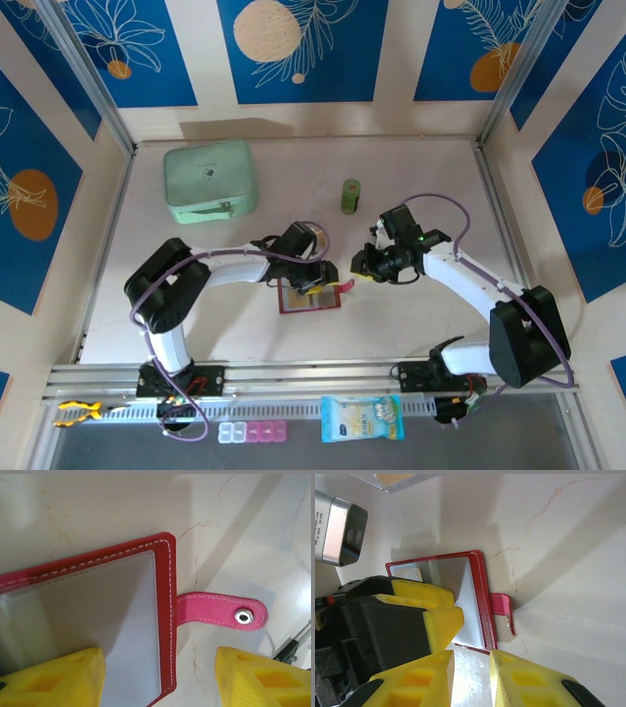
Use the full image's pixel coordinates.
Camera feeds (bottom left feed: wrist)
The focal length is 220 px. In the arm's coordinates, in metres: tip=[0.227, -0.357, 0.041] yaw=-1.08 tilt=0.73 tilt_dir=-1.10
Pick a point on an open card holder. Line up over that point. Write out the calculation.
Open card holder: at (116, 588)
Spot straight below the gripper: (135, 638)
Error right in the image ≈ -0.007 m
Error up in the image ≈ 0.030 m
Image right, in the arm's axes = (cos(yaw), sin(yaw)) = (cos(-1.08), sin(-1.08)) = (0.471, -0.882)
Image up, in the arm's axes = (-sin(yaw), cos(yaw)) = (0.882, 0.471)
Move = error right × image right + error up × image up = -0.007 × (0.471, -0.882) + 0.030 × (0.882, 0.471) = (0.023, 0.020) m
Goal = tip + move = (0.227, -0.357) + (0.023, 0.020) = (0.250, -0.337) m
Length of the move = √(0.023² + 0.020²) = 0.030 m
Lined up before moving (within 0.02 m)? 0.030 ≥ 0.02, so no
